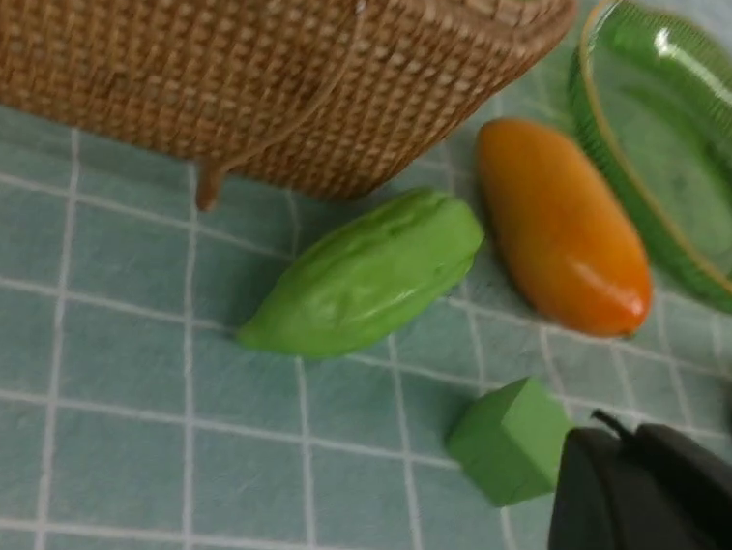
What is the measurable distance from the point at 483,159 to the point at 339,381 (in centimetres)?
16.0

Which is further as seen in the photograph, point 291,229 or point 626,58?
point 626,58

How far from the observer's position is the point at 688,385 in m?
0.54

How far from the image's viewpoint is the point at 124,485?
291 mm

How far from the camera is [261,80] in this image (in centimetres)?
31.9

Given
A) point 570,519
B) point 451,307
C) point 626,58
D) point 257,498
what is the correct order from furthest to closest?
1. point 626,58
2. point 451,307
3. point 257,498
4. point 570,519

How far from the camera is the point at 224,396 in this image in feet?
1.10

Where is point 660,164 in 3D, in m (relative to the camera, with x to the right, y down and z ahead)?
(0.197, -0.074, 0.611)

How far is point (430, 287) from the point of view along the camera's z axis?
37.6 centimetres

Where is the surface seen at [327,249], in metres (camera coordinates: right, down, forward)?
(-0.016, -0.010, 0.355)

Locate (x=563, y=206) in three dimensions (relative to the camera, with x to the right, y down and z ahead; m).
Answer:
(0.095, -0.033, 0.436)

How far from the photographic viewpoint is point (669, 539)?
0.09 m

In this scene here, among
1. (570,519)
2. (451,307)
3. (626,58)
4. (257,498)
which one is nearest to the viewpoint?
(570,519)

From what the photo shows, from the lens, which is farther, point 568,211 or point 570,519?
point 568,211

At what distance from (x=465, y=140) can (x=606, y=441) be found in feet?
1.29

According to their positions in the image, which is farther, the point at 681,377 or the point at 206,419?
the point at 681,377

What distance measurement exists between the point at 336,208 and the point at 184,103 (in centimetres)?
10.9

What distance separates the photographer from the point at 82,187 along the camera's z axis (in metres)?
0.34

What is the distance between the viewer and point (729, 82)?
656mm

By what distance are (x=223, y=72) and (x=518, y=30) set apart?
4.18 inches

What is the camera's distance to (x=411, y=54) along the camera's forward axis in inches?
12.08

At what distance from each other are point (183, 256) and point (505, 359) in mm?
181

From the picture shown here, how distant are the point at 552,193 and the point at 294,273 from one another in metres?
0.16
